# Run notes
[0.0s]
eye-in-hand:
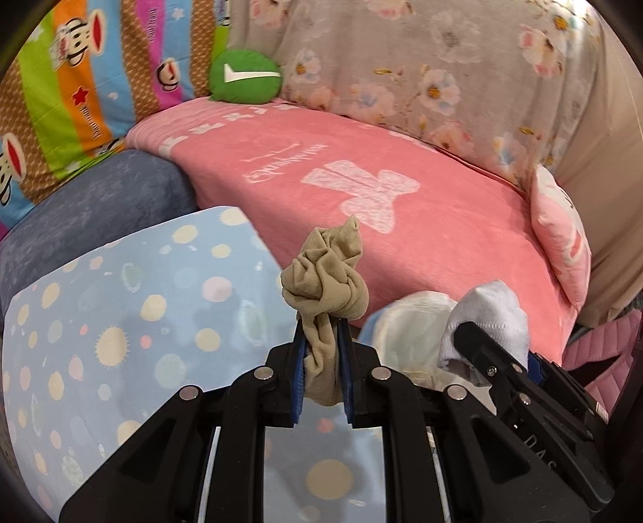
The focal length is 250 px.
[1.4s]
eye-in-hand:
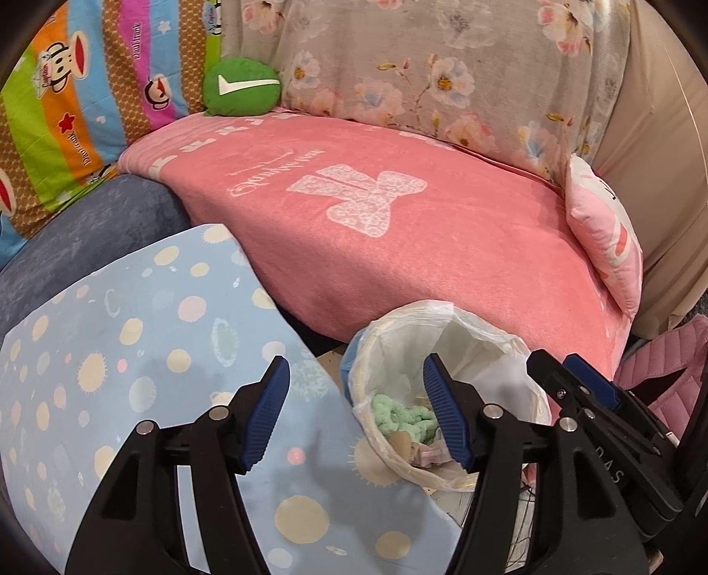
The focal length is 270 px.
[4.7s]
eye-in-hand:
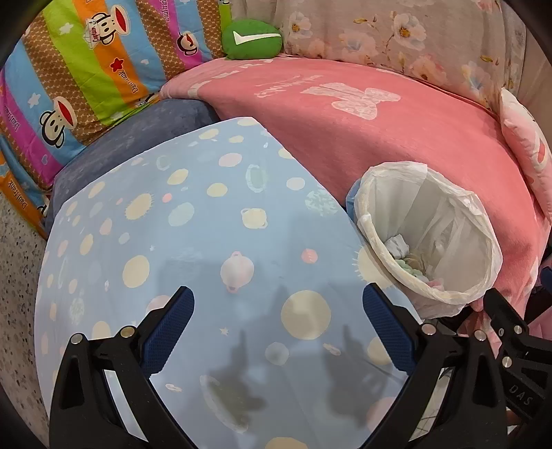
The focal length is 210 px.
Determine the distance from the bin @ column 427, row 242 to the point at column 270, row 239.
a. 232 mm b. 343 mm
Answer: b
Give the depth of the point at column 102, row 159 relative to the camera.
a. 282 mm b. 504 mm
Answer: b
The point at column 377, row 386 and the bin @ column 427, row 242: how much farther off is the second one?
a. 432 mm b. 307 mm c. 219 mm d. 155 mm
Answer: c
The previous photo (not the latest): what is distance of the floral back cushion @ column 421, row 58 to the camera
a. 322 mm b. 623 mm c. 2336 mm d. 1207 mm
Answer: b
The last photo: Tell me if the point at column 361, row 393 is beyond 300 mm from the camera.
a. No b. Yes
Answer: a
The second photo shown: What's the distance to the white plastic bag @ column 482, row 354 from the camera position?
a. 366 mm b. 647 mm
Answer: a
